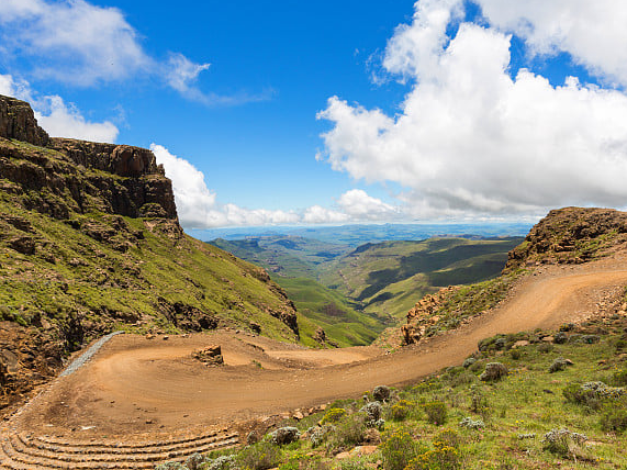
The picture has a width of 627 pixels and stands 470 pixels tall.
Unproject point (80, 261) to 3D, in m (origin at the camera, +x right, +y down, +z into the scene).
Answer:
(-34.30, 4.32, 49.53)

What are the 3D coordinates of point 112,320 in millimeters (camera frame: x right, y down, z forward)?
(-22953, 10140, 37866)

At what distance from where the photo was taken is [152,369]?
2579cm

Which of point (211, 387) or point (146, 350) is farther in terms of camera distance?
point (146, 350)

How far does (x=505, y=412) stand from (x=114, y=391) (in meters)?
24.0

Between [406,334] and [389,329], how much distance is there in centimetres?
1028

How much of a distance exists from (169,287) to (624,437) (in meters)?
69.1

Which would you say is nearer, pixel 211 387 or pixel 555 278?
pixel 211 387

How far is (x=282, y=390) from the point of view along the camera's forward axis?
72.9ft

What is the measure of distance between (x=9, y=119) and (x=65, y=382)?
96.1 m

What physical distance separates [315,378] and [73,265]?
138 feet

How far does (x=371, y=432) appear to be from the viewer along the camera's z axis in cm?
1086

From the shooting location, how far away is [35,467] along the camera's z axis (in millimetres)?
14566

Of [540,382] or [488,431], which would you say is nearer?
[488,431]

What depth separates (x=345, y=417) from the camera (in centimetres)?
1346

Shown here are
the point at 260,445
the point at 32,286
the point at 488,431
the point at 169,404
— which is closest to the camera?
the point at 488,431

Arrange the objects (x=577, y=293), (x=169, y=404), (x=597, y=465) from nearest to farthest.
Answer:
(x=597, y=465) → (x=169, y=404) → (x=577, y=293)

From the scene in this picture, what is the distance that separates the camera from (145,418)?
60.2 ft

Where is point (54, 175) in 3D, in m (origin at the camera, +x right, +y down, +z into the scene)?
(-52.80, -12.02, 69.55)

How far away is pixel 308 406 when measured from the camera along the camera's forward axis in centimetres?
1866

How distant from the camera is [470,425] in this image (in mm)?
9991

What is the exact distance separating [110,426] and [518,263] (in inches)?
2132

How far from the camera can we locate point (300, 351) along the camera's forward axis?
3990 centimetres
